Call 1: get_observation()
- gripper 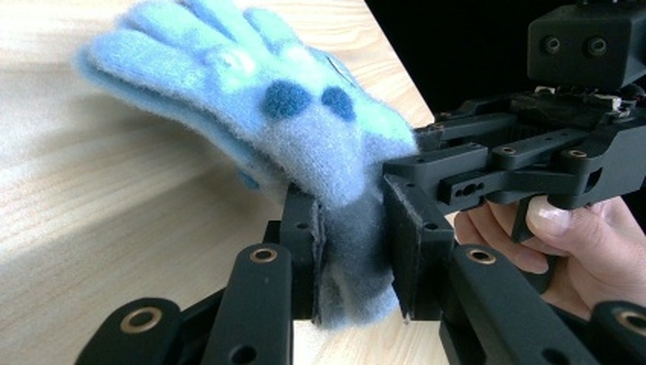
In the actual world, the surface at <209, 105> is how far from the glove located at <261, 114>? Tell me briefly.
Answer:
1.3 cm or so.
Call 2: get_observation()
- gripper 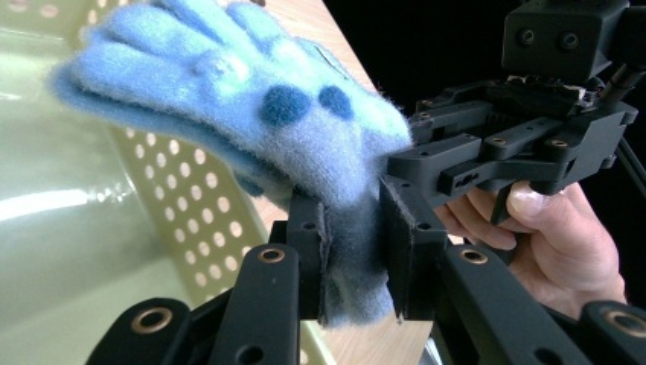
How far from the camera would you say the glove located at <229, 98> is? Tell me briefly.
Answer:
Close to 8.0 cm.
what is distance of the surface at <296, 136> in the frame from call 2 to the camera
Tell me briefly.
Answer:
The surface at <296, 136> in the frame from call 2 sits about 8.0 cm away.
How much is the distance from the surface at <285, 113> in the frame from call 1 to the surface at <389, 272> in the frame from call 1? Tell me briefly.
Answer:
The distance is about 5.2 cm.
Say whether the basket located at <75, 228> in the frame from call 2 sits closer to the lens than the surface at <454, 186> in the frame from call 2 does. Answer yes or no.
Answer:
No
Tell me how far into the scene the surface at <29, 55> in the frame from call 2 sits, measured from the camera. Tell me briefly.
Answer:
That's 20.7 cm.
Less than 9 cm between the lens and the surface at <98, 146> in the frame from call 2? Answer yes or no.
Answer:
No
